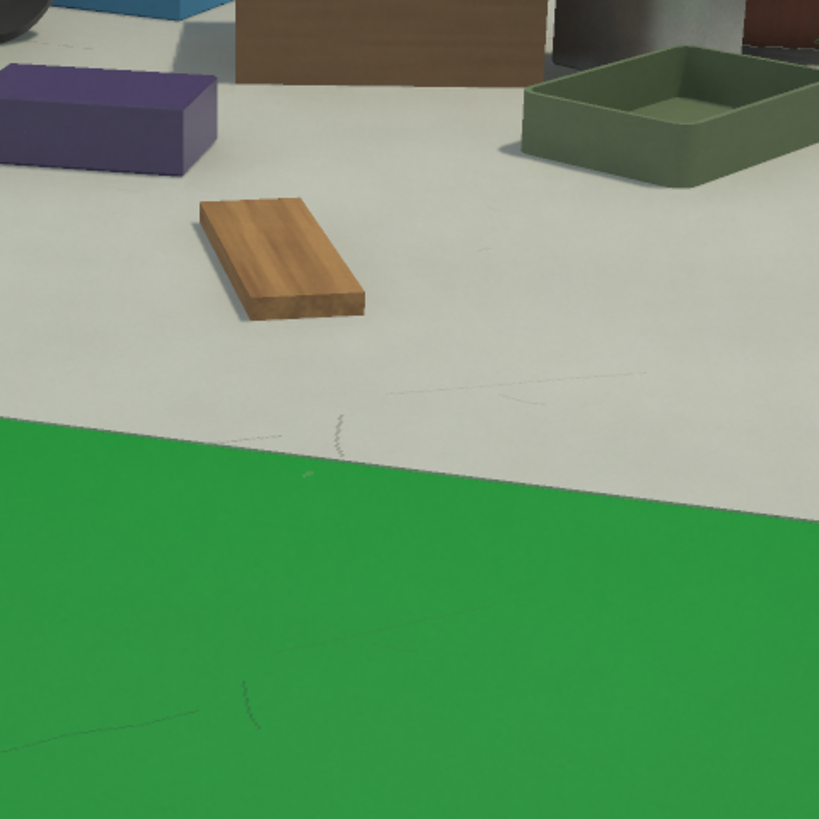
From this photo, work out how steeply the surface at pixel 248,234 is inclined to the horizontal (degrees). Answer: 0 degrees
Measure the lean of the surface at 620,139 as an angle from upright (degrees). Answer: 0 degrees
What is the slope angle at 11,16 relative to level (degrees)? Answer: 90 degrees
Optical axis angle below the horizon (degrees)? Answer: 22 degrees
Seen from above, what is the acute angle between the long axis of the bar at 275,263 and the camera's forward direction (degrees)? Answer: 15 degrees
